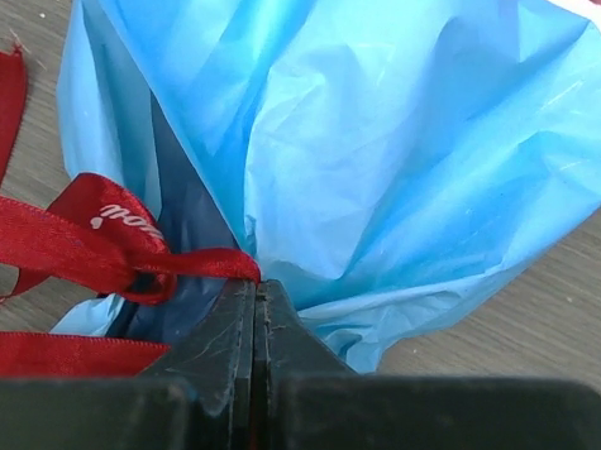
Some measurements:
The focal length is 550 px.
Find the distance between point (453, 170) and the camera. Measure in cm. Roughly is fine. Write numbers in words.
Seventeen centimetres
What depth does the camera see point (43, 124) at (cm)? Roughly is fine. Write numbers in words.
Twenty-eight centimetres
Depth to point (511, 334), please. Measure in cm. Roughly is fine. Write numbers in words.
Twenty-six centimetres
